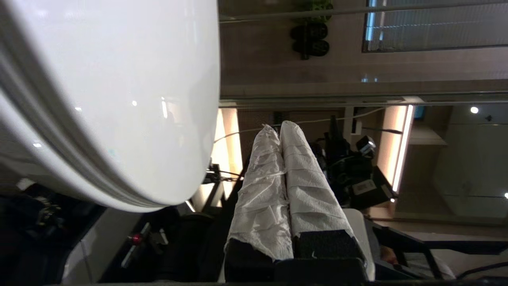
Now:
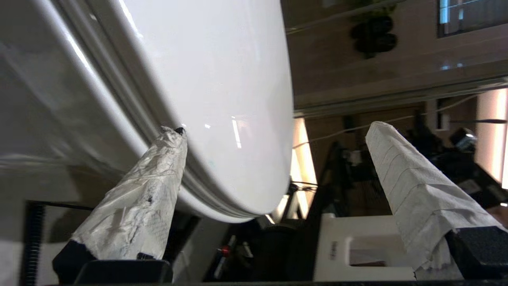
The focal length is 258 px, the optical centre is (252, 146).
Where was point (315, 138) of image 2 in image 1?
[245, 130]
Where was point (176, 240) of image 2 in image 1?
[78, 228]
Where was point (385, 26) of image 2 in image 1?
[321, 32]
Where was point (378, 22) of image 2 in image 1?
[315, 27]
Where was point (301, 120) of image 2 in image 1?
[235, 110]
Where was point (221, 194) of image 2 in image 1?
[122, 183]
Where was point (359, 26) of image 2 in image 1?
[299, 27]
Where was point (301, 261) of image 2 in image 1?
[213, 250]
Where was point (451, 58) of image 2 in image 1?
[370, 73]
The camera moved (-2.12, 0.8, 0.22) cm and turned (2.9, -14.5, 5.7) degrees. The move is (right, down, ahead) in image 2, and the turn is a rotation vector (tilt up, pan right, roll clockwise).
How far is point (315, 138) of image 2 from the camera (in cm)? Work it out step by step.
Match in image 1: (245, 130)
Lens distortion: small
Without the rotation = (245, 130) rotated by (-2.9, 14.5, -5.7) degrees = (310, 140)
Disparity in x = 310 − 315 = -5 px, too small to triangulate
Depth by eye ≈ 132.5 cm
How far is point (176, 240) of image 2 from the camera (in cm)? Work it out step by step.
Match in image 1: (78, 228)
Lens distortion: small
Without the rotation = (78, 228) rotated by (-2.9, 14.5, -5.7) degrees = (167, 244)
Disparity in x = 167 − 176 = -9 px, too small to triangulate
Depth by eye ≈ 47.9 cm
